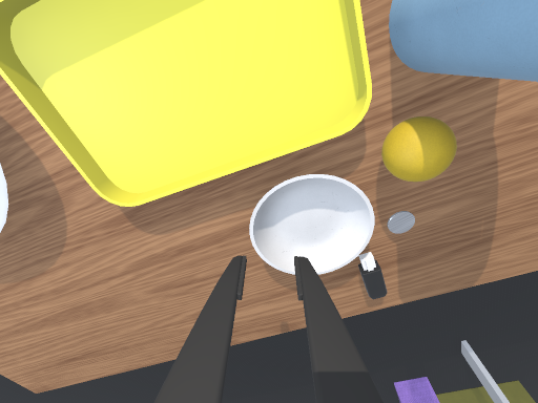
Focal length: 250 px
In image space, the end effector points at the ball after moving up.
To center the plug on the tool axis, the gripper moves 0.096 meters to the right and 0.074 meters down.
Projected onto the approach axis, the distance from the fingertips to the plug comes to 0.058 meters.
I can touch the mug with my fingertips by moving 0.076 meters to the right, 0.111 meters up and 0.003 meters forward.
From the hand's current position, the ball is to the right.
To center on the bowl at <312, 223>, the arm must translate right.
